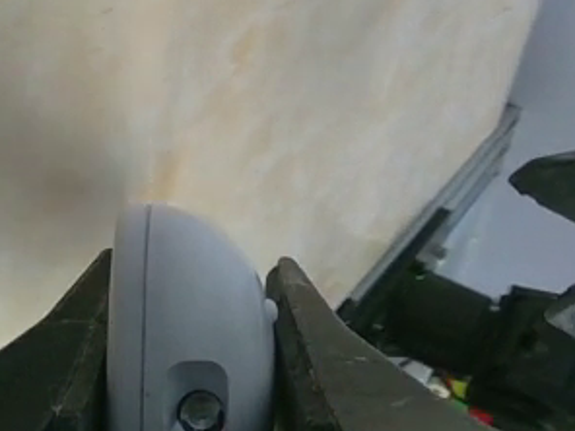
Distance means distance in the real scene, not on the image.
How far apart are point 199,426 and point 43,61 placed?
0.101 meters

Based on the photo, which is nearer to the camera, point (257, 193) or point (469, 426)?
point (469, 426)

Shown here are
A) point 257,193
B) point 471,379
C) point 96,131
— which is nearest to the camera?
point 96,131

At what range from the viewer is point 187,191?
0.261 meters

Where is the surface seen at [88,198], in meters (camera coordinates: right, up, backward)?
(-0.051, 0.004, -0.210)

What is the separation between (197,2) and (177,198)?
0.207 feet

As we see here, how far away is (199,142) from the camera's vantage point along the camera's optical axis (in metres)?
0.253

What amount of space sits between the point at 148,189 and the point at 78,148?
0.042 meters

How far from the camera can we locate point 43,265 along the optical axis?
20.4 cm

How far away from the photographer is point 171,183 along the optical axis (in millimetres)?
248

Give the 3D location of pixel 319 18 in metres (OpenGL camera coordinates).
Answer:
(0.010, 0.070, -0.299)

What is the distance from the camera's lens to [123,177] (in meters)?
0.221

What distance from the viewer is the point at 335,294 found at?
1.584ft

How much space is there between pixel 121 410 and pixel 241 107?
0.600ft

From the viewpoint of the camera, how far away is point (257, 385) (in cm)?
10.3

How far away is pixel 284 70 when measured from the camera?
0.291m

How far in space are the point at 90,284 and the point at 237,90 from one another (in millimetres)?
145

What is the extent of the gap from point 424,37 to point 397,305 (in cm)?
21.2

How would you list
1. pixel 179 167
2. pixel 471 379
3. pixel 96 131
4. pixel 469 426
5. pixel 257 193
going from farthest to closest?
pixel 471 379 → pixel 257 193 → pixel 179 167 → pixel 96 131 → pixel 469 426

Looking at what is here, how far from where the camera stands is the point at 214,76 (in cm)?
24.6

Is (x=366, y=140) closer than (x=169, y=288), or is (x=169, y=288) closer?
(x=169, y=288)

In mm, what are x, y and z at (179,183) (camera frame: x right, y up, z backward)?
(-33, 10, -253)
